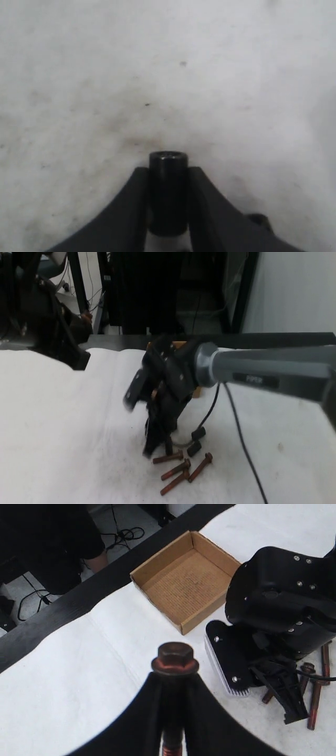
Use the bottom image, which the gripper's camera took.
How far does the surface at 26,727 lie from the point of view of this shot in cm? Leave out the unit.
41.1
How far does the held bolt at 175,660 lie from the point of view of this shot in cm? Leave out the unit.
10.5
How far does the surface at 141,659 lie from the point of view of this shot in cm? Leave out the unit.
43.8
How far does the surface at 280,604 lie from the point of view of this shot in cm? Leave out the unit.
20.7
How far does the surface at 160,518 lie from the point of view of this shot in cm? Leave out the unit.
160.9
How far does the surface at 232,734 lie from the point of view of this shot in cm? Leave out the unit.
7.1
